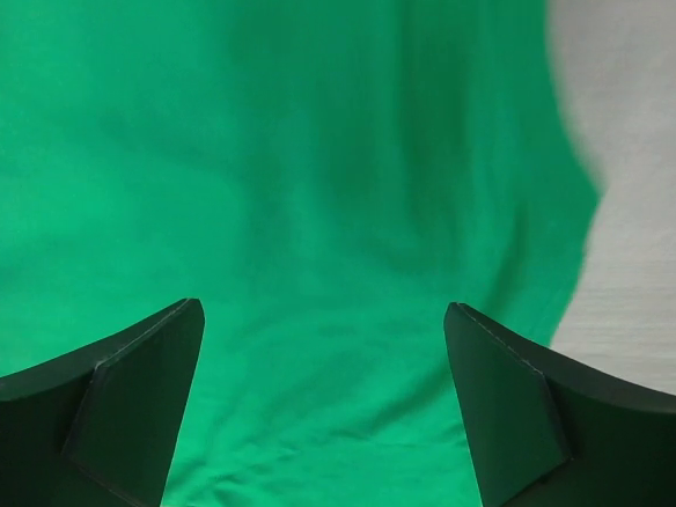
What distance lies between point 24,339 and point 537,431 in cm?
28.6

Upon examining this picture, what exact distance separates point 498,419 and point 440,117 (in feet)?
0.380

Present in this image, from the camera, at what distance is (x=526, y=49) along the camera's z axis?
16.3 cm

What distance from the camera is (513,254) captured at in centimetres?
19.0

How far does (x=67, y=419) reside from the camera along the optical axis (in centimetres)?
7.4

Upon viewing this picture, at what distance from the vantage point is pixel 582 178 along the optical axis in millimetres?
175

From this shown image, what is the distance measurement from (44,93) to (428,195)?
0.179 metres

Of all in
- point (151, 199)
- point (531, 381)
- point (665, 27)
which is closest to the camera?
point (531, 381)

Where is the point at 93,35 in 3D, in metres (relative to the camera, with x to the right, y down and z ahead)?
(-0.104, -0.093, 0.189)

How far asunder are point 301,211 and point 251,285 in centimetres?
4.6

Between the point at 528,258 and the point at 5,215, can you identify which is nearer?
the point at 528,258

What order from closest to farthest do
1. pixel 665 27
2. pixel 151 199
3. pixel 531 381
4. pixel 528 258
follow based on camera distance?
pixel 531 381 < pixel 665 27 < pixel 528 258 < pixel 151 199

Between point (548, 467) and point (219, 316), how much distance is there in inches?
7.01

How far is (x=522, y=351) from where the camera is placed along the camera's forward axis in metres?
0.100

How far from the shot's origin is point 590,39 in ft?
0.518

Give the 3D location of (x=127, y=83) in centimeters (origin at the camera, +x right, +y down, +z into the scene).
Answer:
(-9.1, -7.4, 19.4)

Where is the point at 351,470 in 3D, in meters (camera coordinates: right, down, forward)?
(0.007, 0.121, 0.252)

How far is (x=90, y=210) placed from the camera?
0.221m

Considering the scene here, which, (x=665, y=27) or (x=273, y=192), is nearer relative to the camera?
(x=665, y=27)

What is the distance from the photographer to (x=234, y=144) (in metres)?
0.195

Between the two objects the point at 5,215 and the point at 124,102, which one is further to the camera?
the point at 5,215

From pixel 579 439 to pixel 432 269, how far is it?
13.0cm

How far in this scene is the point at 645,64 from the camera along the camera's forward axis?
15.8 centimetres
